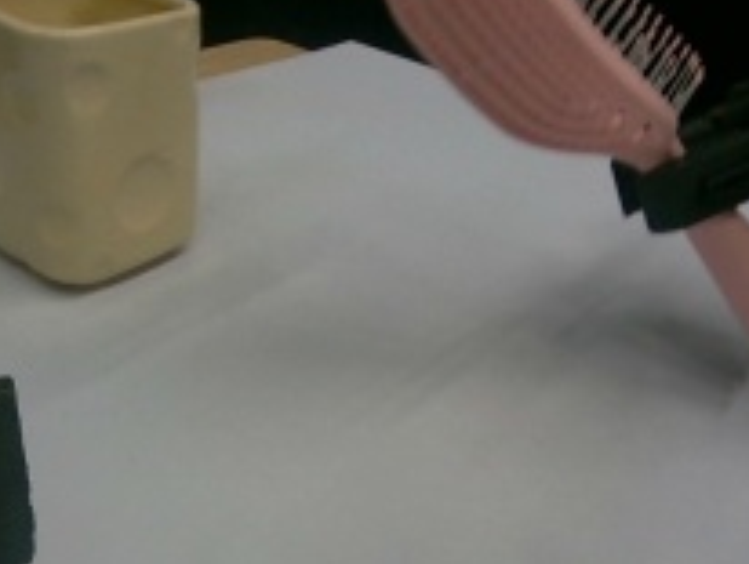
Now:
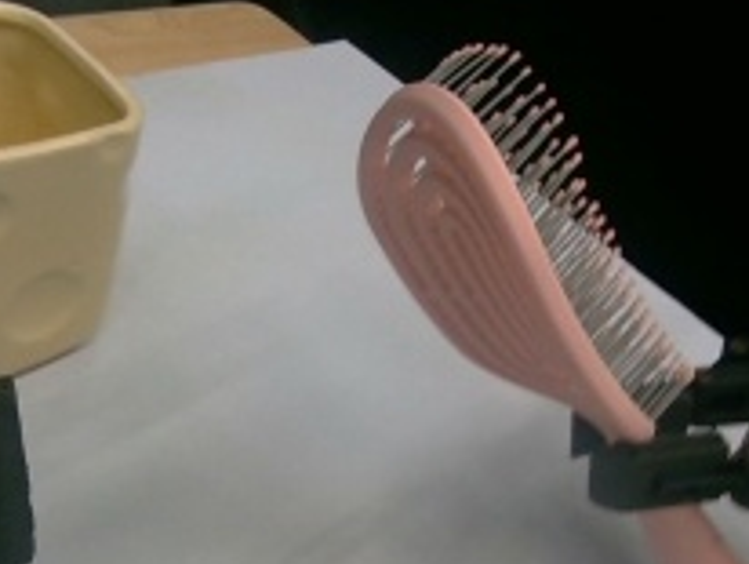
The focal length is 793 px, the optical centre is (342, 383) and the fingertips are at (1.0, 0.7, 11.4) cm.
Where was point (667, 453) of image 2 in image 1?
[704, 152]
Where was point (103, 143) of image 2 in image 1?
[173, 23]
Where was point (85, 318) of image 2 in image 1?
[181, 213]
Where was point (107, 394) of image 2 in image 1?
[208, 283]
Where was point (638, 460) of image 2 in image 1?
[678, 167]
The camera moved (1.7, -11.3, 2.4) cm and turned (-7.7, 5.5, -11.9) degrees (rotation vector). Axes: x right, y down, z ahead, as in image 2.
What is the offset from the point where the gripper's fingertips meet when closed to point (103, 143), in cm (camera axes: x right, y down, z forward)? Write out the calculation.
Match in image 1: (173, 23)
Lens distortion: small
Without the rotation = (173, 23) rotated by (7.7, -5.5, 11.9) degrees = (174, -163)
Disparity in y = -163 - 143 = -306 px
Pixels from centre = -163 - 383 = -546 px
Depth = (focal length × move down - pixels from centre × move ahead) / disparity = (793 × (-11.3) - (-546) × 2.4) / (-306) = (-8960.9 - (-1310.4)) / (-306) = -7650.5 / (-306) = 25.0 cm
Right of the camera = (x - centre x) × depth / focal length = (103 - 342) × 25.0 / 793 = -7.5 cm
Down from the camera = (y - centre y) × depth / focal length = (143 - 383) × 25.0 / 793 = -7.6 cm
From the fingertips = (right, down, depth) - fingertips = (-7.5, -7.6, 25.0) - (1.0, 0.7, 11.4) = (-8.5, -8.3, 13.6) cm
Is that point where the fingertips would close? no
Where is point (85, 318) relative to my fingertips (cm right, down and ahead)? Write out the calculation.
Match in image 1: (181, 213)
Lens distortion: small
Without the rotation = (181, 213) rotated by (7.7, -5.5, 11.9) degrees = (145, 52)
Disparity in y = 52 - 318 = -266 px
Pixels from centre = 52 - 383 = -331 px
Depth = (focal length × move down - pixels from centre × move ahead) / disparity = (793 × (-11.3) - (-331) × 2.4) / (-266) = (-8960.9 - (-794.4)) / (-266) = -8166.5 / (-266) = 30.7 cm
Right of the camera = (x - centre x) × depth / focal length = (85 - 342) × 30.7 / 793 = -9.9 cm
Down from the camera = (y - centre y) × depth / focal length = (318 - 383) × 30.7 / 793 = -2.5 cm
From the fingertips = (right, down, depth) - fingertips = (-9.9, -2.5, 30.7) - (1.0, 0.7, 11.4) = (-10.9, -3.2, 19.3) cm
Is that point where the fingertips would close? no
